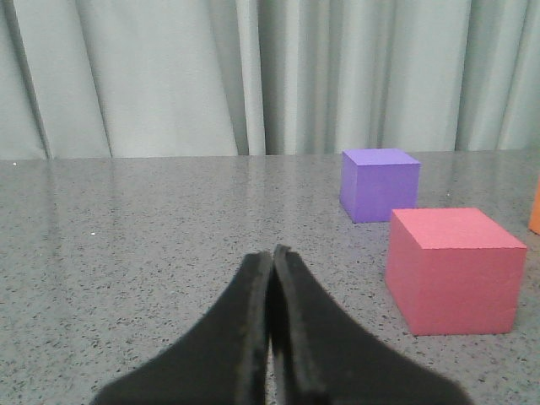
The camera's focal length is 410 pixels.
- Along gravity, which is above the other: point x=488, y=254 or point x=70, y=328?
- Point x=488, y=254
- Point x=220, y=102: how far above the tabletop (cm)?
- Approx. 8.3 cm
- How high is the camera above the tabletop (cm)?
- Approx. 16.9 cm
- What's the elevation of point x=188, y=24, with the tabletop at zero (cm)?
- Approx. 19.4 cm
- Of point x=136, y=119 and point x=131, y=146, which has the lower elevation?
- Point x=131, y=146
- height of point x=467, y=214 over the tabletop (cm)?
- Approx. 5.8 cm
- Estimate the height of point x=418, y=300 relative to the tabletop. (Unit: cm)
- Approx. 2.4 cm
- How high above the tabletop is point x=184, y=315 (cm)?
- Approx. 0.0 cm
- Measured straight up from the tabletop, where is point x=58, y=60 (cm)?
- Approx. 14.7 cm
